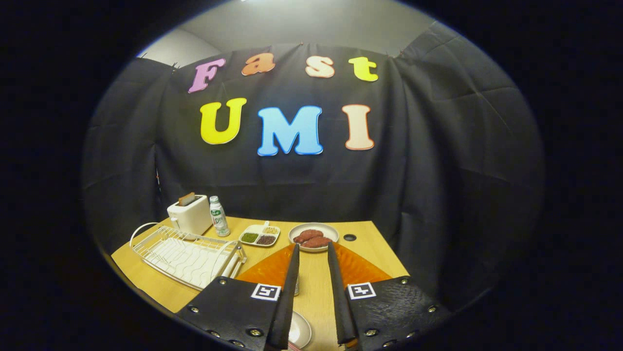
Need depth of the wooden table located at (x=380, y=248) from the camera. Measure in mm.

~507 millimetres.

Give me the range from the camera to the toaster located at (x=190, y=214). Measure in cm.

~46.5 centimetres.

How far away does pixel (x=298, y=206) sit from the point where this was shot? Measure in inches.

~33.1 inches.

